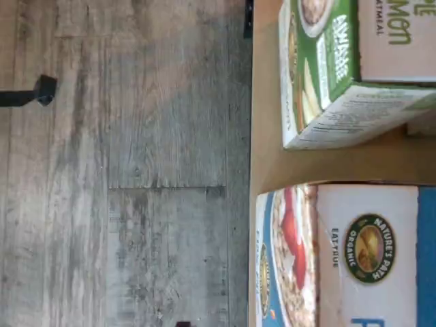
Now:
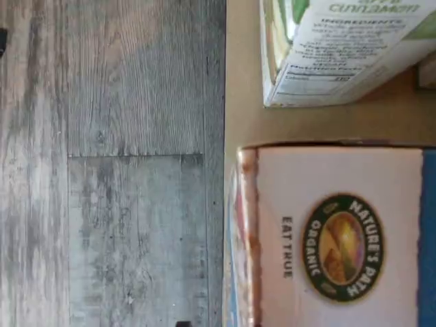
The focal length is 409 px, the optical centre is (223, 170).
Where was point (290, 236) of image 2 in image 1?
[337, 241]
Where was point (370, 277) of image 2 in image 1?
[386, 267]
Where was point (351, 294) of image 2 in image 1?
[375, 278]
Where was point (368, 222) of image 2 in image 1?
[385, 231]
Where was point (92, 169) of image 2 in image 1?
[129, 199]
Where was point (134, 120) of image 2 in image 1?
[166, 157]
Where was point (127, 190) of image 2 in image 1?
[158, 217]
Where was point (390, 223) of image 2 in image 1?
[399, 232]
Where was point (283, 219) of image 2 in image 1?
[333, 229]
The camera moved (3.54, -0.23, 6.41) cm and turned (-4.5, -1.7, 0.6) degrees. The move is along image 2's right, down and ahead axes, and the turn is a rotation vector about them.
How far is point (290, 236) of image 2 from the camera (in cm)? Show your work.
Same point in image 1: (337, 241)
Lens distortion: small
With the camera's turn undone = (337, 241) rotated by (4.5, 1.7, -0.6) degrees = (350, 208)
Shift in x = 350 − 290 = 60 px
Pixels from centre = 350 − 223 = 127 px
Depth = (focal length × move right − pixels from centre × move ahead) / shift = (409 × 3.54 − 127 × 6.41) / 60 = (1447.86 − 814.07) / 60 = 633.79 / 60 = 10.6 cm
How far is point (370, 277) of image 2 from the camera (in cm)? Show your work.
Same point in image 1: (386, 267)
Lens distortion: small
With the camera's turn undone = (386, 267) rotated by (4.5, 1.7, -0.6) degrees = (398, 233)
Shift in y = 233 − 277 = -44 px
Pixels from centre = 233 − 170 = 63 px
Depth = (focal length × move down − pixels from centre × move ahead) / shift = (409 × (-0.23) − 63 × 6.41) / (-44) = (-94.07 − 403.83) / (-44) = -497.9 / (-44) = 11.3 cm
